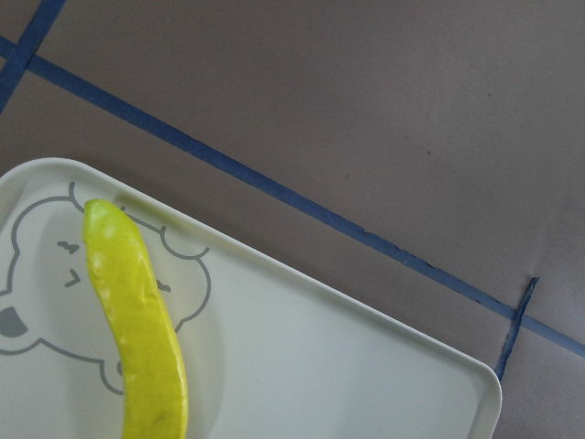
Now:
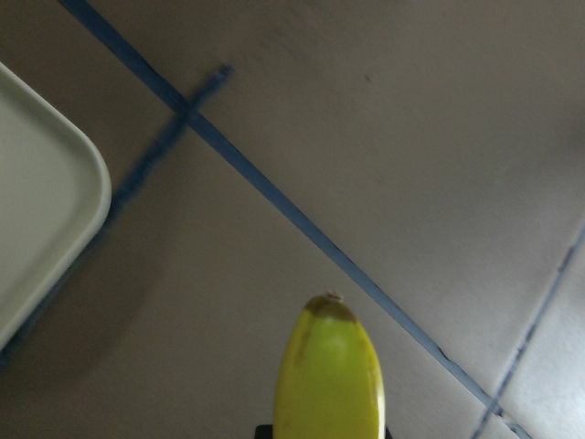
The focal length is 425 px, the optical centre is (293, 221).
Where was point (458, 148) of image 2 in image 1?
out of view
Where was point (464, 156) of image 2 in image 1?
out of view
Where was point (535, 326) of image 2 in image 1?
out of view
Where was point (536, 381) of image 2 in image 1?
out of view
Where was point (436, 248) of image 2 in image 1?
out of view
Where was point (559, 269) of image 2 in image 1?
out of view
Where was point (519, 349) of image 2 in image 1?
out of view
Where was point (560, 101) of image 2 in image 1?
out of view
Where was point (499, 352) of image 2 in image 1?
out of view
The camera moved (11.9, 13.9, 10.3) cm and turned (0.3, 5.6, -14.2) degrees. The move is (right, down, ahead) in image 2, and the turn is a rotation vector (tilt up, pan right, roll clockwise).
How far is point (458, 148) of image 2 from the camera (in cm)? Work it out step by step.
Match in image 1: out of view, so can't triangulate
Depth ~ 32.2 cm
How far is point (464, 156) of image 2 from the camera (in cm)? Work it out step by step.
Match in image 1: out of view, so can't triangulate
Depth ~ 32.6 cm
